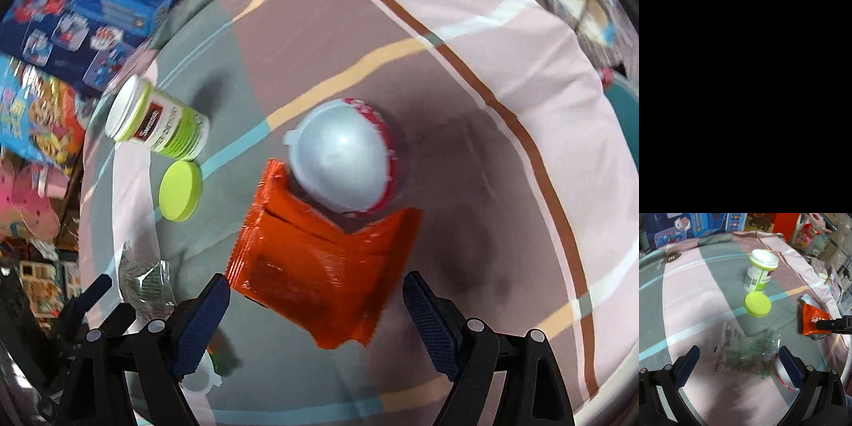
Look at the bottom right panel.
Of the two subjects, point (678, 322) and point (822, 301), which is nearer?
point (678, 322)

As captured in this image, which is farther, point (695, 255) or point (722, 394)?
point (695, 255)

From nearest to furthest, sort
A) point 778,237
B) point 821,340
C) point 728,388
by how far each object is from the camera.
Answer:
1. point 728,388
2. point 821,340
3. point 778,237

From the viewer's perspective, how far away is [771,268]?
0.15 metres

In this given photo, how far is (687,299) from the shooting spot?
0.18 metres

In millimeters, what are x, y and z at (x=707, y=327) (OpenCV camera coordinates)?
(-64, 13, 160)

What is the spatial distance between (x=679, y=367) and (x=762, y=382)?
0.408ft

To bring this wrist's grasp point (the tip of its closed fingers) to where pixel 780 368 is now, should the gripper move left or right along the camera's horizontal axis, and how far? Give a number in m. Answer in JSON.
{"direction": "right", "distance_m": 0.063}

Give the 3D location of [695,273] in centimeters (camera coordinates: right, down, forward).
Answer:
(-12.5, -11.7, 21.6)

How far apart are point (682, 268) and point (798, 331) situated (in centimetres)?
34.3

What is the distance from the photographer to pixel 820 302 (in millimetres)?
268

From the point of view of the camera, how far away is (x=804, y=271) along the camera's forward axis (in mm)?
330

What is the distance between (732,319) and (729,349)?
0.173ft

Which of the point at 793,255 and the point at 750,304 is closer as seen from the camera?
the point at 750,304

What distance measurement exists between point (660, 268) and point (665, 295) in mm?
161

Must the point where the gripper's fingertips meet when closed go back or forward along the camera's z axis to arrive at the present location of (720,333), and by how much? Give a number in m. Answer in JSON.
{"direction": "forward", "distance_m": 0.030}

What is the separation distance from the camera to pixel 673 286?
186mm

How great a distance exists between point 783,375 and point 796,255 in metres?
0.47

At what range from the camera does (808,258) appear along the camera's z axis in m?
0.48

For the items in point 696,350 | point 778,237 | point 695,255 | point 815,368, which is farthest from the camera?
point 778,237

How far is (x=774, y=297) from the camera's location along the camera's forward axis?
0.23m

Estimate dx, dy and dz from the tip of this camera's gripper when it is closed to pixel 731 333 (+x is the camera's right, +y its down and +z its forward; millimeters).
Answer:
(-15, -12, 35)

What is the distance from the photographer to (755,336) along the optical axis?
0.565 ft

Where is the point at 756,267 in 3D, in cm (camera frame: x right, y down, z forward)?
(2.1, -9.0, 15.7)

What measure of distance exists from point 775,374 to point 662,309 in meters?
0.25

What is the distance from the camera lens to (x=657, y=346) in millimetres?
122

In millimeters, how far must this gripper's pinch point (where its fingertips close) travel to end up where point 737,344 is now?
28
